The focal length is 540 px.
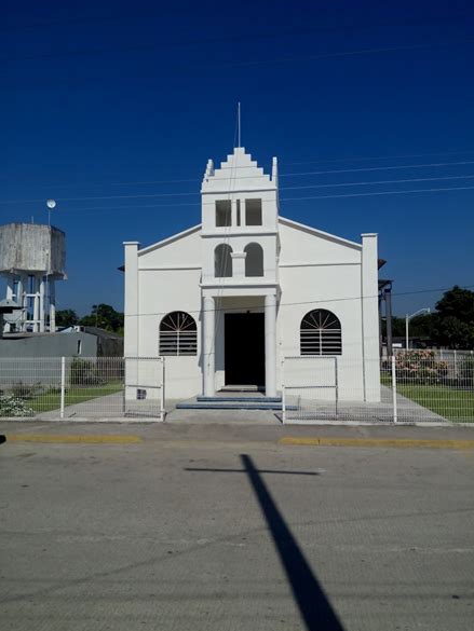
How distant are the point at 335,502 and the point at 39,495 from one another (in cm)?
373

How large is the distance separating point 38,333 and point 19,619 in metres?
27.5

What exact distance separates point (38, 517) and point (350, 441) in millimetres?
6498

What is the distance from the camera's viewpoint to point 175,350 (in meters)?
18.5

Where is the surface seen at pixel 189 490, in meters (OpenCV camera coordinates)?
(-0.63, 2.32, 7.14)

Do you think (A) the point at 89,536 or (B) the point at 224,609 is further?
(A) the point at 89,536

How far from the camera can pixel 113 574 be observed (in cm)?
442

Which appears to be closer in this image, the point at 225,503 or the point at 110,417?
the point at 225,503

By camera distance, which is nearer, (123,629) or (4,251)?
(123,629)

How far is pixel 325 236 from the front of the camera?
18.3m

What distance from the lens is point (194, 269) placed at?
734 inches

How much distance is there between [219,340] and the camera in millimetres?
18064

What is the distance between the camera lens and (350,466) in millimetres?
8727

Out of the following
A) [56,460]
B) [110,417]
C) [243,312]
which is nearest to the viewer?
[56,460]

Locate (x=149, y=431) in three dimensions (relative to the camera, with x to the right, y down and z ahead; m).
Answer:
(-1.94, 2.59, 11.92)

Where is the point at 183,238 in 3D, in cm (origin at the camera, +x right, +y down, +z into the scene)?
(-189, -269, 1881)

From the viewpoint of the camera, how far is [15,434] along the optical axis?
11640 millimetres

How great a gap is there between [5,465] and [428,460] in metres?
7.13

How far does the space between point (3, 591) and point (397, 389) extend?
11197 mm

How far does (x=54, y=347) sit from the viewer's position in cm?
2682

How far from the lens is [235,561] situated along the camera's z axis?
4.69 meters

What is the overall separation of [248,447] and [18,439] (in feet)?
16.0

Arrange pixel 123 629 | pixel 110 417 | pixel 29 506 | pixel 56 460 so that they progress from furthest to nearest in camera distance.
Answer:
pixel 110 417
pixel 56 460
pixel 29 506
pixel 123 629
